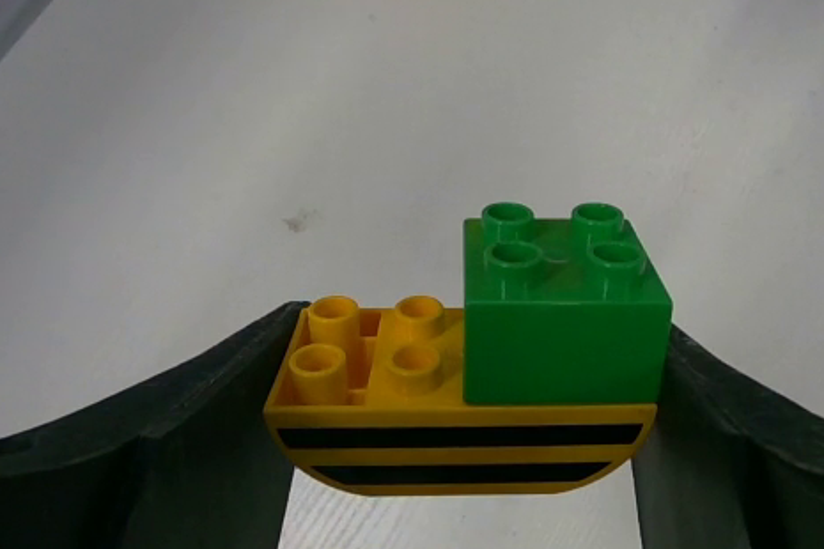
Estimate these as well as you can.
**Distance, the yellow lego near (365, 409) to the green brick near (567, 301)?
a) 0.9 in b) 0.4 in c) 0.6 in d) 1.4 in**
d)

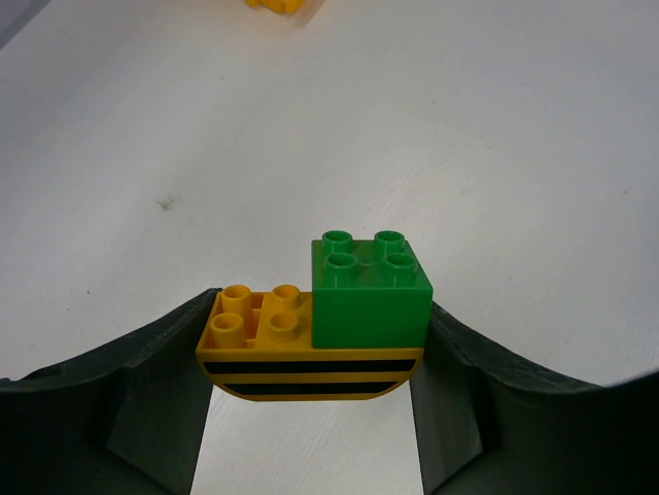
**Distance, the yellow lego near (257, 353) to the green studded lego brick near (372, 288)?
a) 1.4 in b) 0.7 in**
a)

